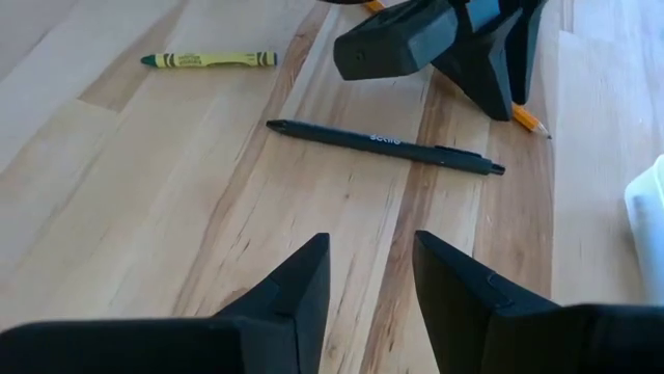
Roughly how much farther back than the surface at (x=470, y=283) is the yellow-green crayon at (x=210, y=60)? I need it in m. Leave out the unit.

0.155

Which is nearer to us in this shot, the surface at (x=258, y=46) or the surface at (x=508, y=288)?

surface at (x=508, y=288)

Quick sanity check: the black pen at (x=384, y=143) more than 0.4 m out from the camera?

No

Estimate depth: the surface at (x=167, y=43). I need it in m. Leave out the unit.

0.236

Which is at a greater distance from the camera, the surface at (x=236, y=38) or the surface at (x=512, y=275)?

surface at (x=236, y=38)

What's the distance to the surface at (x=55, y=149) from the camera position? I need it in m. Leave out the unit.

0.196

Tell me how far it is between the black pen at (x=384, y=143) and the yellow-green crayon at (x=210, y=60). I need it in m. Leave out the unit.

0.130

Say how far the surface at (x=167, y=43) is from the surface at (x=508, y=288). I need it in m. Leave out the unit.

0.261

